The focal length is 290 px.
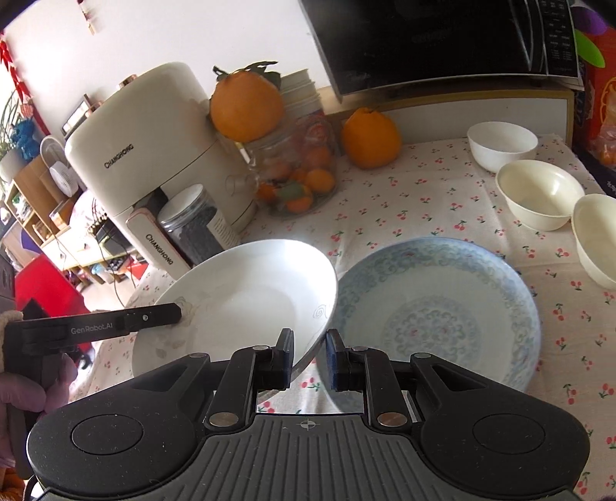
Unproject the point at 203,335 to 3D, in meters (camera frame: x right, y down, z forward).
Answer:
(-0.077, 0.051, 0.196)

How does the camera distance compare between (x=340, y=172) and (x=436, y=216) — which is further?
(x=340, y=172)

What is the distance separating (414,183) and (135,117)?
390mm

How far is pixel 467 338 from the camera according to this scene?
7.77 inches

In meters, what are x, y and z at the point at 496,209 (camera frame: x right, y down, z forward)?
(0.227, -0.068, 0.290)

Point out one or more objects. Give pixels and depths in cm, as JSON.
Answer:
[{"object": "blue plate", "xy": [443, 312], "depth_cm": 22.1}]

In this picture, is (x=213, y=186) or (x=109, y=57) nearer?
(x=213, y=186)

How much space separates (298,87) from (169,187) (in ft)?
0.829

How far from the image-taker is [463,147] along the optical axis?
1.317 feet

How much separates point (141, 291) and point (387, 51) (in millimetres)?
572

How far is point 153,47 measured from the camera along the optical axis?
0.584 m

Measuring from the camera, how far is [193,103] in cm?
33.6

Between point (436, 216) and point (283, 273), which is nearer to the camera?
point (283, 273)

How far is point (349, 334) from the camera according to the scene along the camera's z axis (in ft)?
0.779

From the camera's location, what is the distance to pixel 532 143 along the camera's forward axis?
11.43 inches

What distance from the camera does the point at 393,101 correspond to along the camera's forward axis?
43.2 cm

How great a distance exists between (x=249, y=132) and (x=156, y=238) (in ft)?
0.587

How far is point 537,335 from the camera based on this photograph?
147 mm
